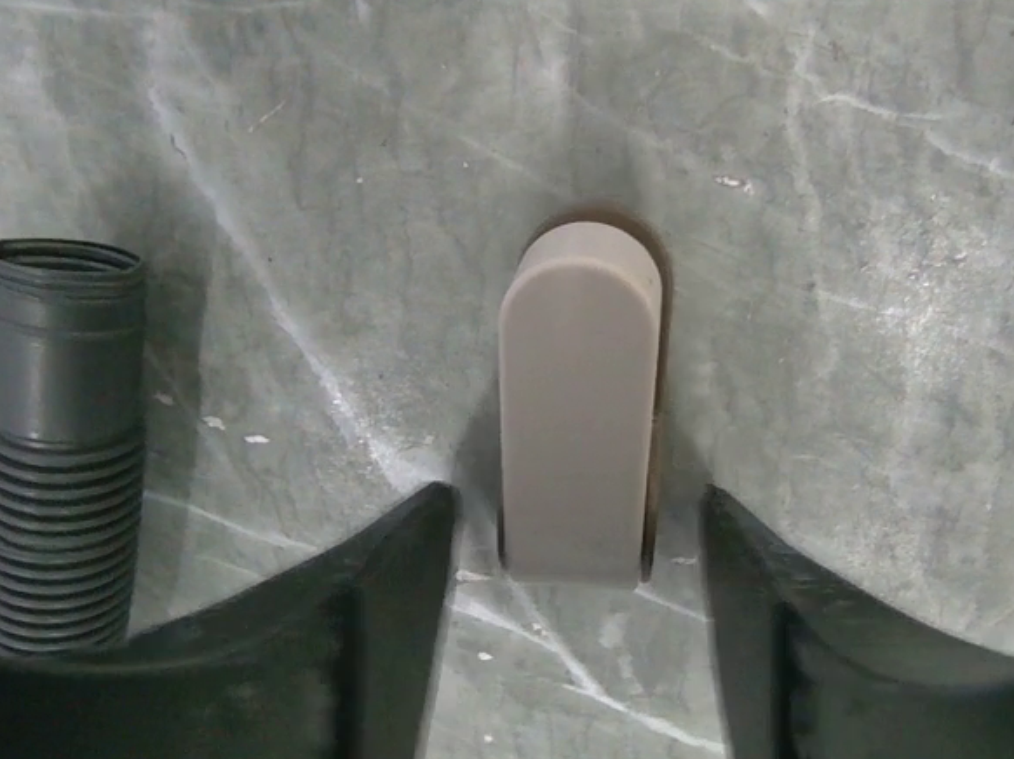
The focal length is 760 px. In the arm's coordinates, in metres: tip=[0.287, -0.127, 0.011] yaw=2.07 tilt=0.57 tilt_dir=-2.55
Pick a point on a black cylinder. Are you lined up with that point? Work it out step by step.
Black cylinder: pixel (58, 284)
Going straight down, the gripper lands at: (577, 498)
Gap right in the image ~ -0.079 m
Gap up in the image ~ 0.045 m
Image right, in the arm's axes = (cos(yaw), sin(yaw)) = (cos(2.07), sin(2.07)) = (-0.479, 0.878)
Image up, in the arm's axes = (-sin(yaw), cos(yaw)) = (-0.878, -0.479)
Move = gap right * image right + gap up * image up = -0.079 * (-0.479, 0.878) + 0.045 * (-0.878, -0.479) = (-0.002, -0.091) m
New position = tip + move = (0.287, -0.127) + (-0.002, -0.091) = (0.285, -0.218) m
Length of the move = sqrt((-0.002)**2 + (-0.091)**2) = 0.091 m
Lined up (within 0.02 m)? 0.091 >= 0.02, so no
